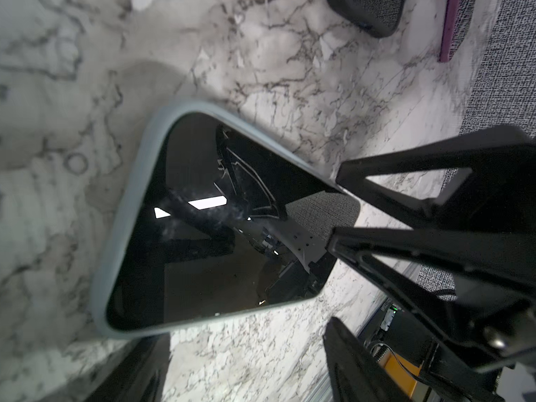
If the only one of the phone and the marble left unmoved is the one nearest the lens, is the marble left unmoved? yes
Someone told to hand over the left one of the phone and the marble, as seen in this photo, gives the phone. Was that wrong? yes
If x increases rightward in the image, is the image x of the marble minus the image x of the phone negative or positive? negative
